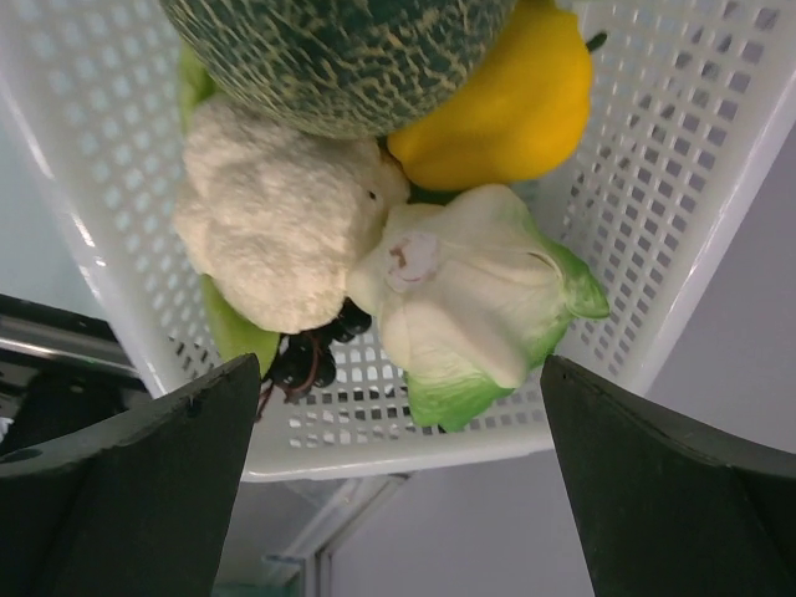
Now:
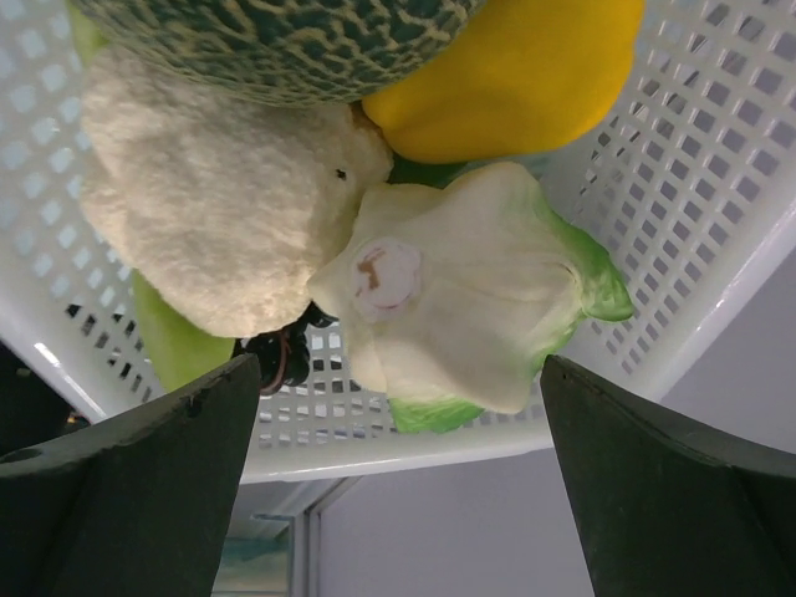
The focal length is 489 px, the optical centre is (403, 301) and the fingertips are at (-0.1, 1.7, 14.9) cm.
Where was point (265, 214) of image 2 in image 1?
[316, 221]
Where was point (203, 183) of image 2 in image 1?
[271, 197]
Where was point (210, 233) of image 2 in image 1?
[274, 236]
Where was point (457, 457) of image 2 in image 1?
[464, 457]
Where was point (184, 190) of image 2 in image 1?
[258, 202]
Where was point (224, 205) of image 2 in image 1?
[286, 214]
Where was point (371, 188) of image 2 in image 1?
[395, 206]
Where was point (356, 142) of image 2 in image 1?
[382, 173]
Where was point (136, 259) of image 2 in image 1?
[213, 259]
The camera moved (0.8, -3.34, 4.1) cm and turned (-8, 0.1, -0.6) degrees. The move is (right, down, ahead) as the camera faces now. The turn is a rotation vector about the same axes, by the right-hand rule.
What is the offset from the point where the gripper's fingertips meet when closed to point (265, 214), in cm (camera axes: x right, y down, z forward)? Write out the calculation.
In image 1: (316, 221)
Lens distortion: small
With the camera's turn undone = (316, 221) rotated by (8, -0.1, 0.6) degrees = (313, 148)
Parallax in y = 148 - 214 = -66 px
Pixels from centre = 148 - 301 = -153 px
Depth = (focal length * move down - pixels from centre * move ahead) / parallax = (489 * (-3.34) - (-153) * 4.1) / (-66) = (-1633.26 - (-627.3)) / (-66) = -1005.96 / (-66) = 15.2 cm
Right of the camera = (x - centre x) * depth / focal length = (265 - 403) * 15.2 / 489 = -4.3 cm
Down from the camera = (y - centre y) * depth / focal length = (214 - 301) * 15.2 / 489 = -2.7 cm
Offset = (right, down, depth) - fingertips = (-4.3, -2.7, 15.2) - (-0.1, 1.7, 14.9) = (-4.2, -4.4, 0.3) cm
Would the fingertips close on that exact spot? no
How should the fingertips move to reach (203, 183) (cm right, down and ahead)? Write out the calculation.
In image 1: (271, 197)
Lens distortion: small
With the camera's turn undone = (271, 197) rotated by (8, -0.1, 0.6) degrees = (266, 121)
Parallax in x = 266 - 203 = 63 px
Pixels from centre = 266 - 403 = -137 px
Depth = (focal length * move right - pixels from centre * move ahead) / parallax = (489 * 0.8 - (-137) * 4.1) / 63 = (391.2 - (-561.7)) / 63 = 952.9 / 63 = 15.1 cm
Right of the camera = (x - centre x) * depth / focal length = (203 - 403) * 15.1 / 489 = -6.2 cm
Down from the camera = (y - centre y) * depth / focal length = (183 - 301) * 15.1 / 489 = -3.6 cm
Offset = (right, down, depth) - fingertips = (-6.2, -3.6, 15.1) - (-0.1, 1.7, 14.9) = (-6.1, -5.3, 0.2) cm
Would the fingertips close on that exact spot? no
